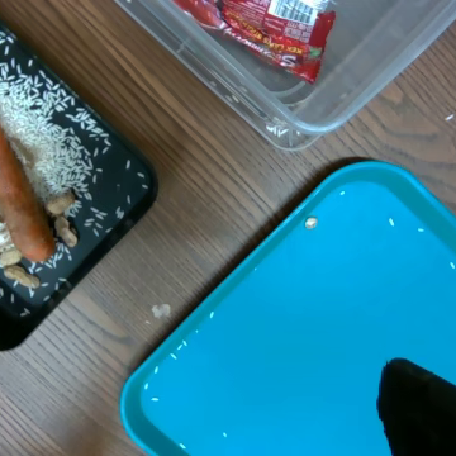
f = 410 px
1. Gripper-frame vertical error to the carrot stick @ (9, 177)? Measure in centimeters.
down: 2.6 centimeters
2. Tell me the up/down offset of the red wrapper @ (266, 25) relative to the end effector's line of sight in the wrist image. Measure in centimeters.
up: 7.4 centimeters
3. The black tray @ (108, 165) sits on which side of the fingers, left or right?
left
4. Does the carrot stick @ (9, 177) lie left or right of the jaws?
left
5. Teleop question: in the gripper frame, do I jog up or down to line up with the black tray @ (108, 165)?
down
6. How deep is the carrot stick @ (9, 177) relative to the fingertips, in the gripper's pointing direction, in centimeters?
21.5 centimeters
